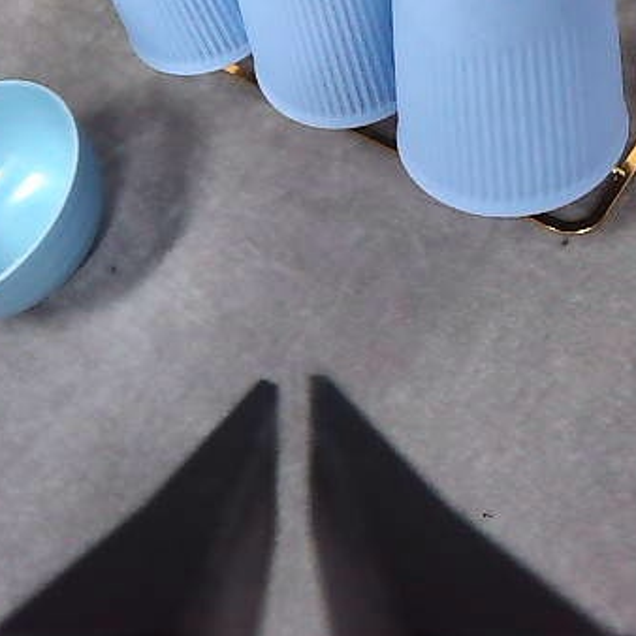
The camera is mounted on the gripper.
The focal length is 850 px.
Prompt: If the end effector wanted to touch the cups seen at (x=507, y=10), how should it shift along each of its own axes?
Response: 59 mm to the right / 37 mm up / 134 mm forward.

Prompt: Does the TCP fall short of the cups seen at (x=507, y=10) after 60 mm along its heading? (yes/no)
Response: Yes.

